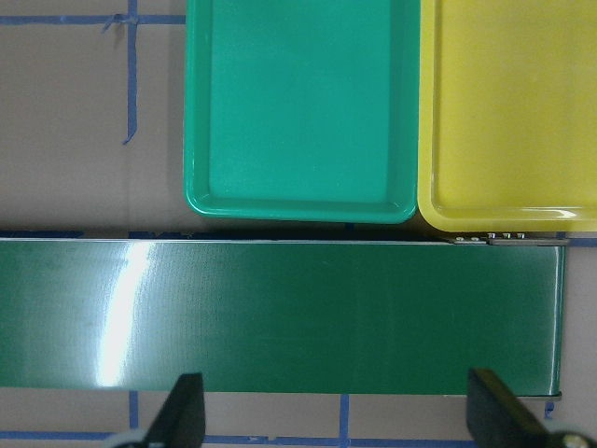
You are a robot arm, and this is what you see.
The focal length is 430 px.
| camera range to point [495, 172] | 0.479 metres |
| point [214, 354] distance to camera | 0.428 metres |
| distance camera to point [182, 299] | 0.424 metres |
